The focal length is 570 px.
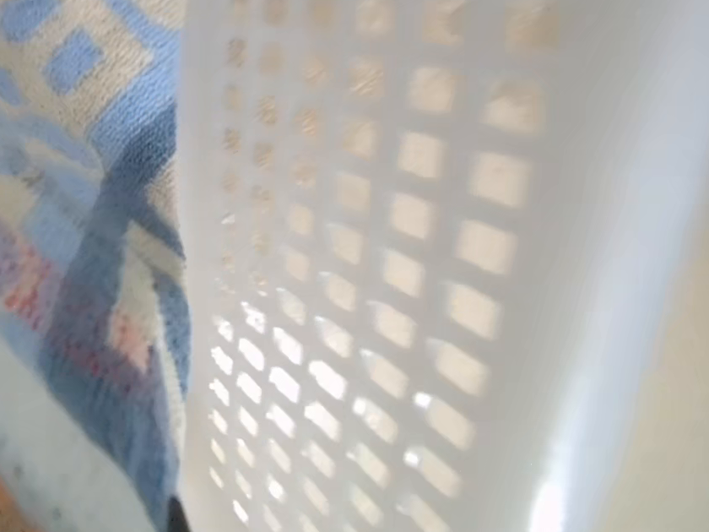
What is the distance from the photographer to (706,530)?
385 millimetres

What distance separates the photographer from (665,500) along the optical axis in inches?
14.06

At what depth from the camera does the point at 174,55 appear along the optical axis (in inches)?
5.29

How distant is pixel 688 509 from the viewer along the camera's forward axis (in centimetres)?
37.0

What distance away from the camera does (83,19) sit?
0.389 ft
